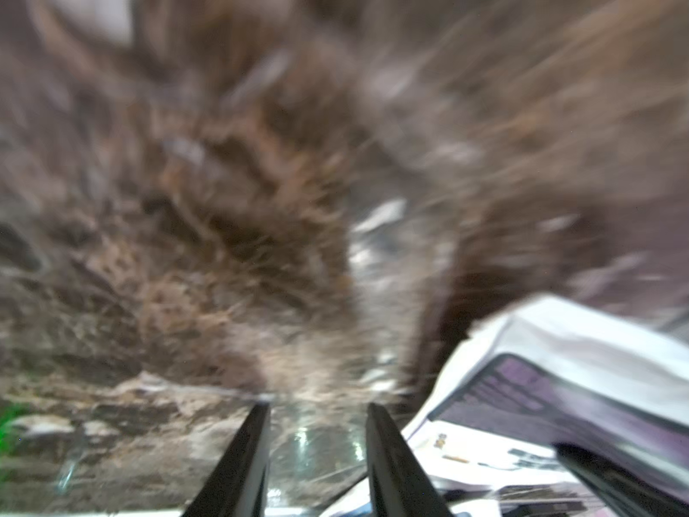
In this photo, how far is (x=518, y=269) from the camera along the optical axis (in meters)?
0.086

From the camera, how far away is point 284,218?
5.8cm

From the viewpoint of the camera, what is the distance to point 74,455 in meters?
0.094

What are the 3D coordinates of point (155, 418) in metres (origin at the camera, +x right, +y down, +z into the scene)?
(-0.063, 0.050, 0.091)

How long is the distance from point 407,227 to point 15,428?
0.126 metres

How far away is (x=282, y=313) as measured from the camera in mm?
75

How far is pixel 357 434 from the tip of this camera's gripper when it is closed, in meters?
0.048

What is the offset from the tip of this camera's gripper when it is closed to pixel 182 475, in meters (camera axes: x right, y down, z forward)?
(-0.064, 0.040, 0.028)

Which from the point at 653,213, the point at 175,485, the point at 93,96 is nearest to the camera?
the point at 93,96

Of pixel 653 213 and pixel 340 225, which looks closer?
pixel 340 225

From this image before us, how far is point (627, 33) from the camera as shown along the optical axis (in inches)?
2.09

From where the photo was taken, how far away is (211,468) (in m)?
0.125

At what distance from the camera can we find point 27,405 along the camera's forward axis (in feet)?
0.242

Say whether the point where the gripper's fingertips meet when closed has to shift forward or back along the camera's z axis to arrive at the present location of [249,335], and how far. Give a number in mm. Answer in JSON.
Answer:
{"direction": "back", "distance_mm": 18}

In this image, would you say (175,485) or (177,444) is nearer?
(177,444)

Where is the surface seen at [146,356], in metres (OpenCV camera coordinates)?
(-0.053, 0.025, 0.073)

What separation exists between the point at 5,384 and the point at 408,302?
0.357ft

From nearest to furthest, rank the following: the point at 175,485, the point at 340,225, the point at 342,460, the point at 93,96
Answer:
1. the point at 93,96
2. the point at 340,225
3. the point at 175,485
4. the point at 342,460

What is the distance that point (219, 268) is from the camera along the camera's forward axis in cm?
6.1

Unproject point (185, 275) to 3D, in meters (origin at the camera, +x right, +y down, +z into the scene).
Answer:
(-0.035, 0.004, 0.061)

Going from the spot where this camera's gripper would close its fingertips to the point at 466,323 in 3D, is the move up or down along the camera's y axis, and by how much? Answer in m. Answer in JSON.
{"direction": "up", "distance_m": 0.031}

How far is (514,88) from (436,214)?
25 mm

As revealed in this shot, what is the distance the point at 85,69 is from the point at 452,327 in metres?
0.103

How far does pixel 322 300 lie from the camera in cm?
7.5

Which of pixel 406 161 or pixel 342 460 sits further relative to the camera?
pixel 342 460

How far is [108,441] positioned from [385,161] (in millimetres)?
124

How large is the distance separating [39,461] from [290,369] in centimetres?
9.5
